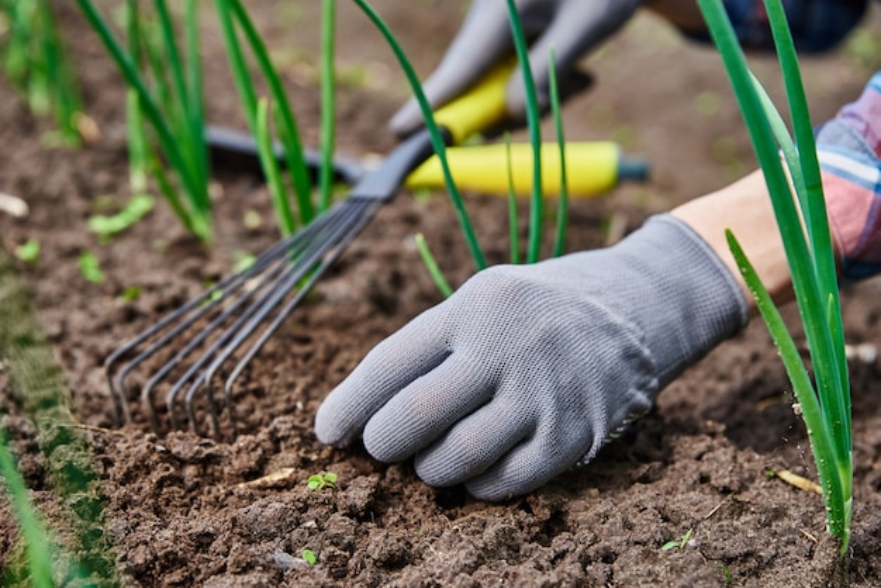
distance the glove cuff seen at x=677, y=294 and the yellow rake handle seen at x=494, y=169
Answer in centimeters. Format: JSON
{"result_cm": 21.4}
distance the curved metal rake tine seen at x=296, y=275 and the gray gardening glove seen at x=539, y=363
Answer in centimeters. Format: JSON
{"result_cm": 15.0}
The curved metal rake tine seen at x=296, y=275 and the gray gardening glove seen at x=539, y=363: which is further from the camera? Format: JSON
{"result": "curved metal rake tine"}
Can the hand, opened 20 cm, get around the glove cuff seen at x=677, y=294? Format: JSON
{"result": true}
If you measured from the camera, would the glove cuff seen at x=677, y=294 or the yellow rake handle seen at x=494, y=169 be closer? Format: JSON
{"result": "glove cuff"}
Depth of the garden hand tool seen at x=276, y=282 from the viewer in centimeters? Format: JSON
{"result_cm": 69.6}
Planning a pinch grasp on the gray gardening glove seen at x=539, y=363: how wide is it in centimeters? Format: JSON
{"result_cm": 8.8}
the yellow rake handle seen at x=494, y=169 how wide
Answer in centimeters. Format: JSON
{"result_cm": 2.6}
